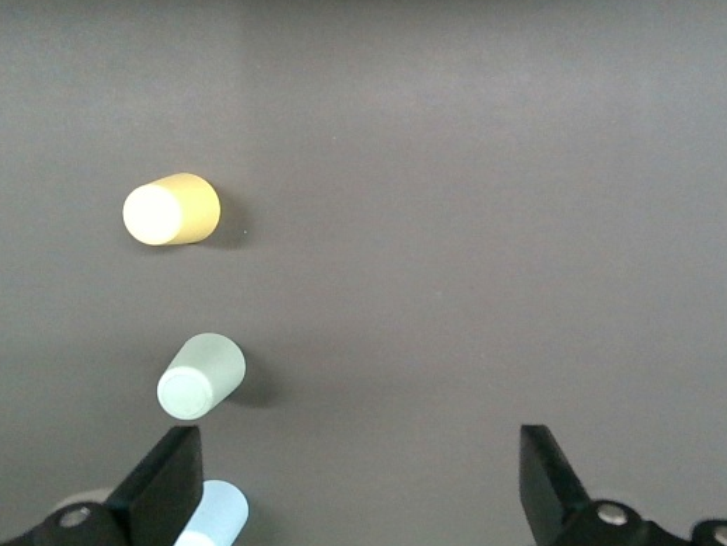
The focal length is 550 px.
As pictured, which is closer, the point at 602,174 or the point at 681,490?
the point at 602,174

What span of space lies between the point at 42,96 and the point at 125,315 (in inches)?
9.88

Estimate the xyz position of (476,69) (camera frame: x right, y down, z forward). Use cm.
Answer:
(11.9, -21.4, 55.7)

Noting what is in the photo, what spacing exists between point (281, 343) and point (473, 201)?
267 millimetres

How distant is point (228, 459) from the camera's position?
2.148 ft

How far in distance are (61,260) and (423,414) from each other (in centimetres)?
44.4

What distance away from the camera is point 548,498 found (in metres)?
0.121

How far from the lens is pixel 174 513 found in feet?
0.454

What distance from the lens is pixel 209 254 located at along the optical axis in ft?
1.993

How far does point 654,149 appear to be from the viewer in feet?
1.853

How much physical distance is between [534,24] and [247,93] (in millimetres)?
308

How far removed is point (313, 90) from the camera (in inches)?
22.39

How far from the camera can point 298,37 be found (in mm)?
559

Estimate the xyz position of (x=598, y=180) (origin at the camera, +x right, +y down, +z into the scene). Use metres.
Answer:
(0.255, -0.100, 0.574)

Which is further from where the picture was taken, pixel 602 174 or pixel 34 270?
pixel 34 270

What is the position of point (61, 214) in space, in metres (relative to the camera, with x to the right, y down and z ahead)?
(-0.332, -0.065, 0.606)

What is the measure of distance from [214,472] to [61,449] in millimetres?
182

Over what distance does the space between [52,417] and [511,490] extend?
54.8cm

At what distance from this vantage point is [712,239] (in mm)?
581

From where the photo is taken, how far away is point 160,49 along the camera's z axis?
1.862ft
